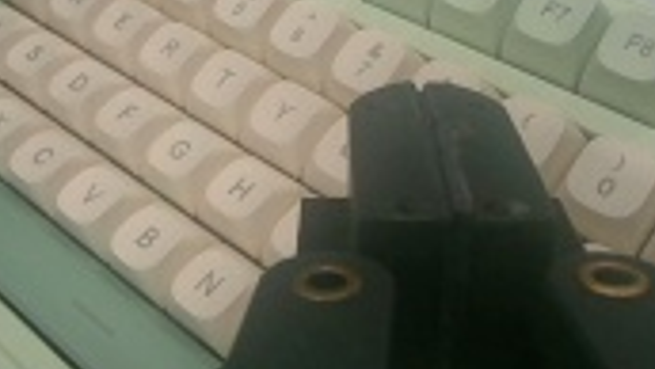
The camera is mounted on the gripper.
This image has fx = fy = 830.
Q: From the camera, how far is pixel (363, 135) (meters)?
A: 0.099 m
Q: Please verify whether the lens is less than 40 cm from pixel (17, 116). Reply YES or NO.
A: YES
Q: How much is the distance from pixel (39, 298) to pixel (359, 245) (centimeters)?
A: 10.9 cm
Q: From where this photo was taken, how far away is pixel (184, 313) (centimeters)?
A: 15.9 cm
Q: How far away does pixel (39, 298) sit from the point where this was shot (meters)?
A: 0.172 m
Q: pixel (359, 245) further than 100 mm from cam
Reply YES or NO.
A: NO
